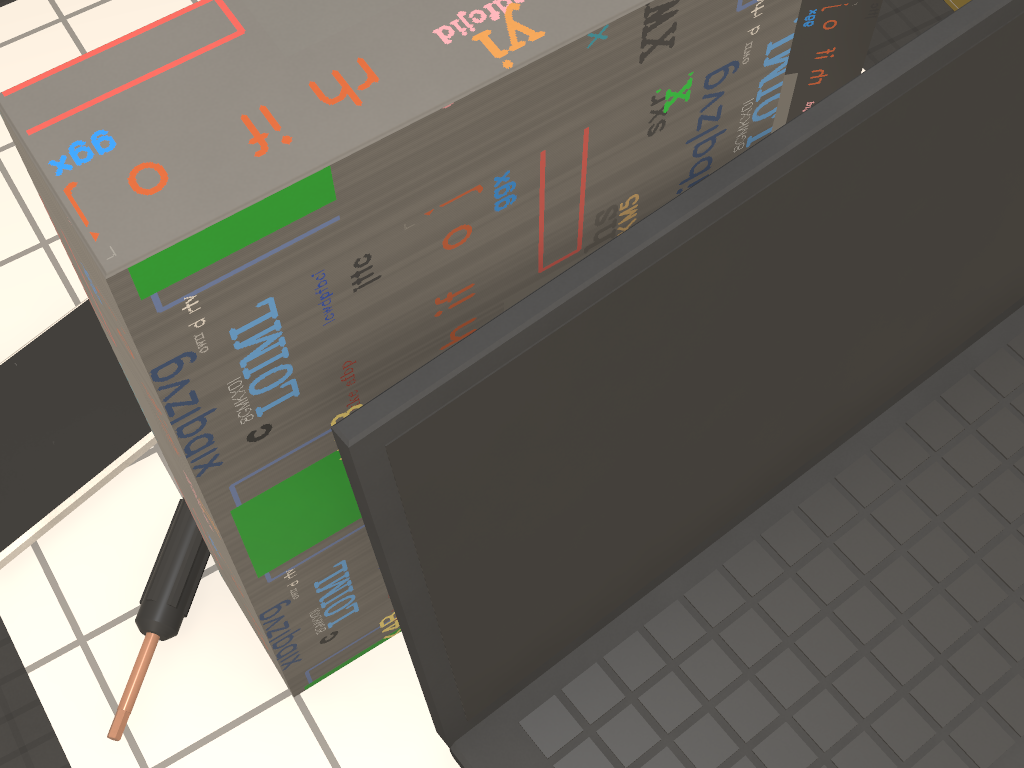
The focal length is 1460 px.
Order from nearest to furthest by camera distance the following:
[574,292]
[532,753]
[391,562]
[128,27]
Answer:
[574,292] → [391,562] → [532,753] → [128,27]

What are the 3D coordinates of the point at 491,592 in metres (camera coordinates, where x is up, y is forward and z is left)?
(-0.064, 0.447, 0.006)

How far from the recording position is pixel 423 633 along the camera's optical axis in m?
0.44

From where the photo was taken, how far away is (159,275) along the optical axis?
0.967 feet

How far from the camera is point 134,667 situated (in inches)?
20.41

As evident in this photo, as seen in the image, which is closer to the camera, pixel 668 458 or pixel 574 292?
pixel 574 292

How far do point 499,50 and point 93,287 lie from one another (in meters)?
0.11

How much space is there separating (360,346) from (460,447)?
0.134 ft

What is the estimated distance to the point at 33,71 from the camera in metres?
0.67

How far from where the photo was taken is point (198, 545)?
1.759 ft

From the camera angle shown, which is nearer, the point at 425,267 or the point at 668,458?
the point at 425,267

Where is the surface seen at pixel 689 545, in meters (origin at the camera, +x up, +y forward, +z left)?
(-0.058, 0.524, -0.064)

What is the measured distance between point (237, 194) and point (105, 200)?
0.03 meters

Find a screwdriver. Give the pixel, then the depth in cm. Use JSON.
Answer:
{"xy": [164, 601], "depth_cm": 52.4}

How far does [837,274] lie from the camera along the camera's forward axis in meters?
0.46

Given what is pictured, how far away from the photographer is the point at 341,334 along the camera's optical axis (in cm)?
35.3

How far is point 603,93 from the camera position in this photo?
0.34 metres
